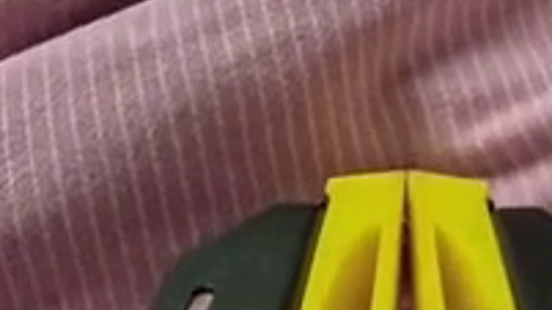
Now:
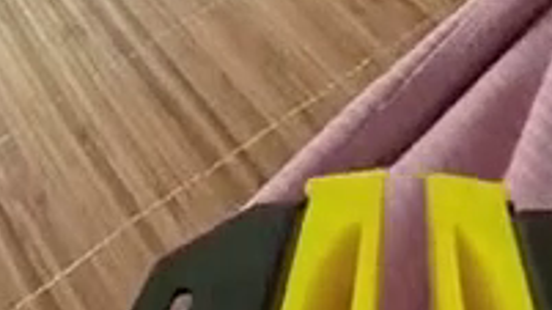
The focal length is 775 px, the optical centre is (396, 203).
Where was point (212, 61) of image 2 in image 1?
out of view
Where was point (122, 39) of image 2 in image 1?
out of view
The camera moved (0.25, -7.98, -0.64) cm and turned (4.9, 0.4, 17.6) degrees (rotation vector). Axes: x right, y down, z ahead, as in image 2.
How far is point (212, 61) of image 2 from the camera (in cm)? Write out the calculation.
Same point in image 1: out of view, so can't triangulate
Depth by eye ~ 28.5 cm
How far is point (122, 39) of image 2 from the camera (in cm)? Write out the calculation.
Same point in image 1: out of view, so can't triangulate
Depth by eye ~ 29.2 cm
